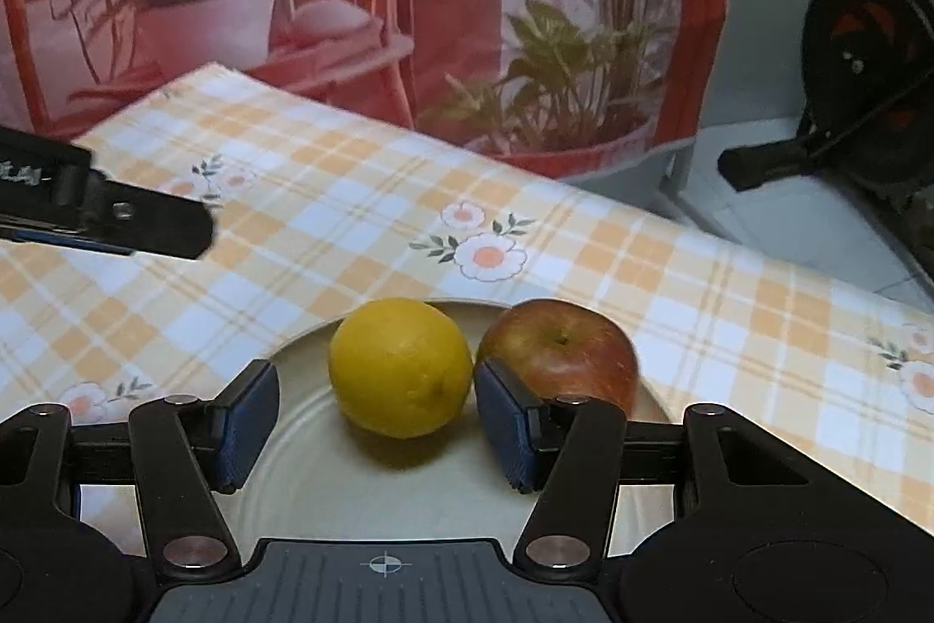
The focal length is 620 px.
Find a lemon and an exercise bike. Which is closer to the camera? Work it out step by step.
Lemon: pixel (399, 359), depth ≈ 22.4 cm
Exercise bike: pixel (890, 68), depth ≈ 81.9 cm
Depths: 22.4 < 81.9
Closer to the camera: lemon
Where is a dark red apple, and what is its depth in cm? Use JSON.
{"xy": [560, 348], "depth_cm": 21.3}
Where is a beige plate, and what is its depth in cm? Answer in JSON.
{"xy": [325, 478], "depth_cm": 23.9}
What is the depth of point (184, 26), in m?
0.572
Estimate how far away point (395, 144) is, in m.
0.442
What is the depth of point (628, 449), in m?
0.087
